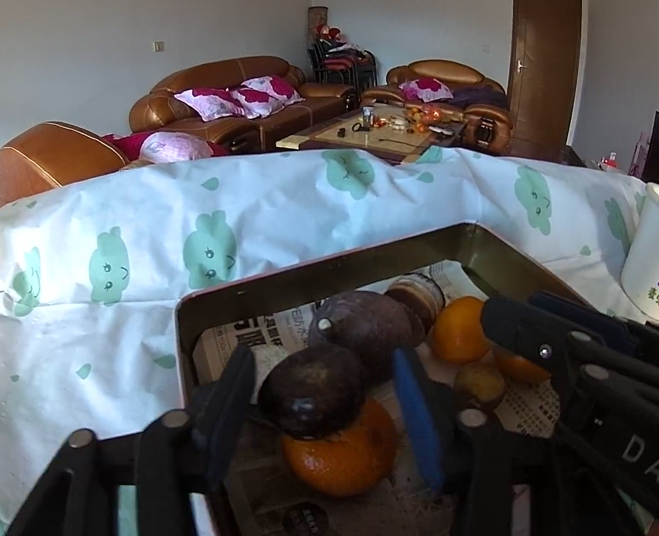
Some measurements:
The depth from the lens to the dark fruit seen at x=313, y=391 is 9.7 centimetres.
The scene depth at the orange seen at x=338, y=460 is 10.6 centimetres.
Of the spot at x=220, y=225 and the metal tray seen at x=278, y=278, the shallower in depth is the metal tray seen at x=278, y=278.
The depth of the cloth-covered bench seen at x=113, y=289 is 22.7 centimetres.
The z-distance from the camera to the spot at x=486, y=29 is 293.0 centimetres.
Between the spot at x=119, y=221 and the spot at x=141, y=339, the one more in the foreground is the spot at x=141, y=339.
